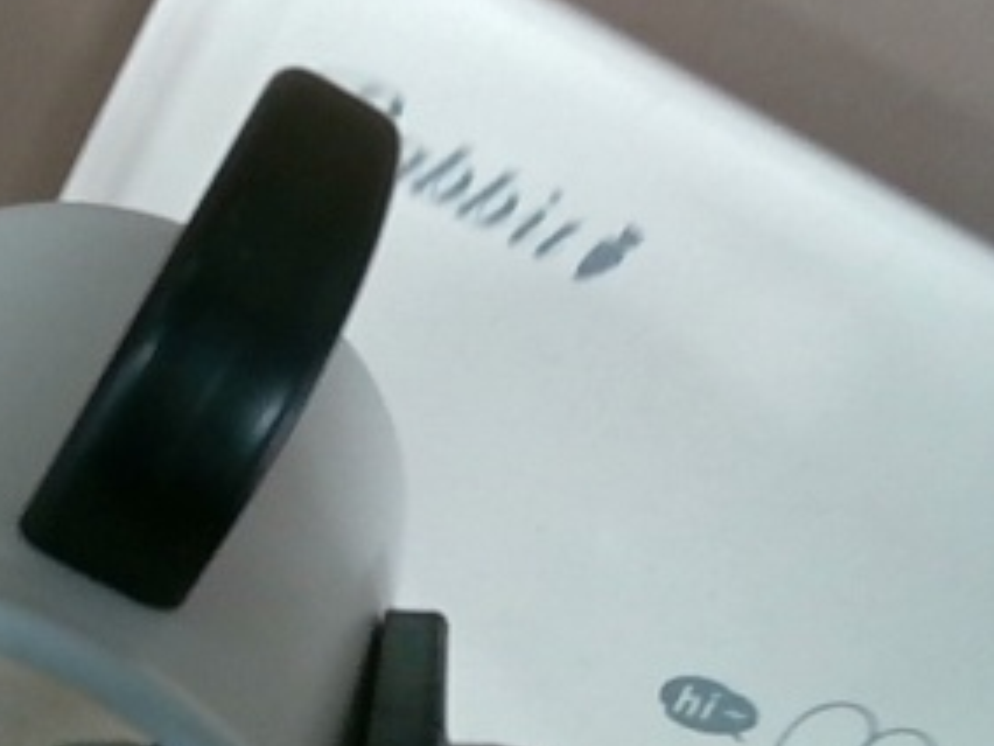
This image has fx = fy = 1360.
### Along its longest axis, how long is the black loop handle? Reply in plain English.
The real-world length of the black loop handle comes to approximately 4.3 centimetres.

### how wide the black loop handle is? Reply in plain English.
The real-world width of the black loop handle is close to 1.4 centimetres.

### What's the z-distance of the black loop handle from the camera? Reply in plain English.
Measured from the camera, the black loop handle is 10.1 centimetres away.

